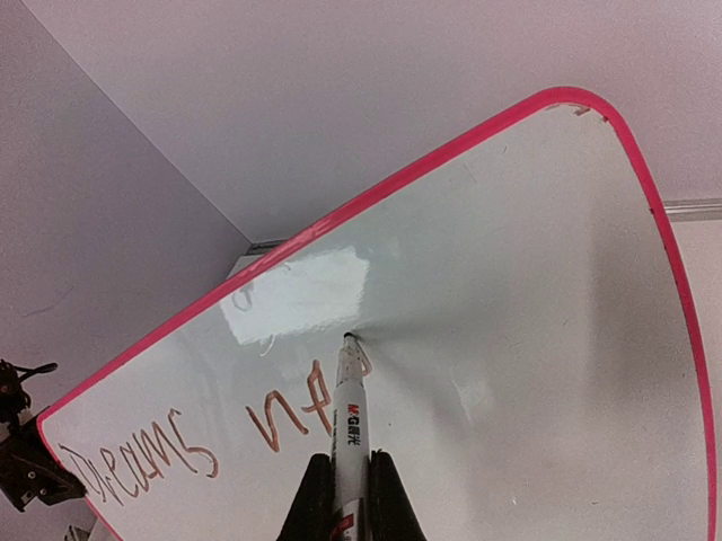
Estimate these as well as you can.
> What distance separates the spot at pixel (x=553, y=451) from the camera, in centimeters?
14.3
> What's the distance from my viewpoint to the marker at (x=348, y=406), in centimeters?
11.0
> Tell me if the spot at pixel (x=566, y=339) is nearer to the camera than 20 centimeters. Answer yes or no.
yes
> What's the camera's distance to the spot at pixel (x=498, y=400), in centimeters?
14.2
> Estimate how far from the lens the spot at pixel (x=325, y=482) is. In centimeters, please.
7.8
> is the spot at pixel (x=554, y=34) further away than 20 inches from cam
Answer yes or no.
no
